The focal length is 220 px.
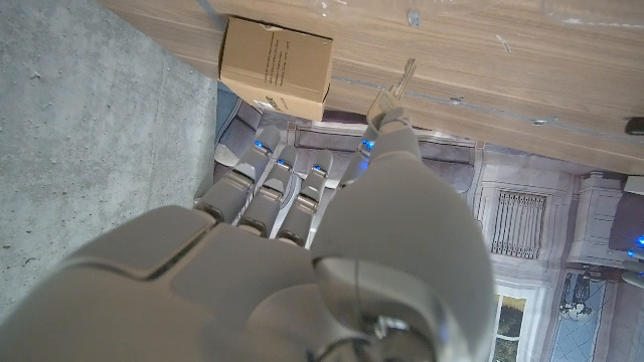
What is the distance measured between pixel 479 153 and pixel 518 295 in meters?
0.45

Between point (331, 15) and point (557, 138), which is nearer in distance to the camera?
point (331, 15)

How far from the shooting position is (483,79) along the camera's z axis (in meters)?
0.33

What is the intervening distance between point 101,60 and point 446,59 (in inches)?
22.27

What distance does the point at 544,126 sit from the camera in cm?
44.8

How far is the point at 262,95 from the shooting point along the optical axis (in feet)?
1.10

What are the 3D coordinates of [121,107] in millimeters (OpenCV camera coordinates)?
(-406, -150, 448)

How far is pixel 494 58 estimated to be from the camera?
27.2cm

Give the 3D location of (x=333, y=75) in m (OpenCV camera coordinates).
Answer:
(0.019, -0.205, 0.441)

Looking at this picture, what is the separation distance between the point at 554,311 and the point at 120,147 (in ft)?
4.20

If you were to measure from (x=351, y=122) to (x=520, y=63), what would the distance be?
1.578ft

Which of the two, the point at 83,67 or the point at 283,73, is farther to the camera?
the point at 83,67

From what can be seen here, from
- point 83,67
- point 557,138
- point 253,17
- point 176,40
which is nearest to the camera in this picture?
point 253,17

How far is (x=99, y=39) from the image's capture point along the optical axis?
1.256 ft

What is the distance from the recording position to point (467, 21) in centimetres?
22.2

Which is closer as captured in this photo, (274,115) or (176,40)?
(176,40)

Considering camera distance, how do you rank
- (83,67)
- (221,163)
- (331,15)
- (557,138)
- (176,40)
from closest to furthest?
1. (331,15)
2. (83,67)
3. (176,40)
4. (557,138)
5. (221,163)

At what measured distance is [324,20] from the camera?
0.906ft

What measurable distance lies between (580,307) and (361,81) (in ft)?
3.17

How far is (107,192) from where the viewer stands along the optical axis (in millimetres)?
458

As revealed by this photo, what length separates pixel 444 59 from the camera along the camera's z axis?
30.0 cm

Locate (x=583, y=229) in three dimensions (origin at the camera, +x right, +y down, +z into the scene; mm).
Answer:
(811, 121, 699)

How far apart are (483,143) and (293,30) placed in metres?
0.68
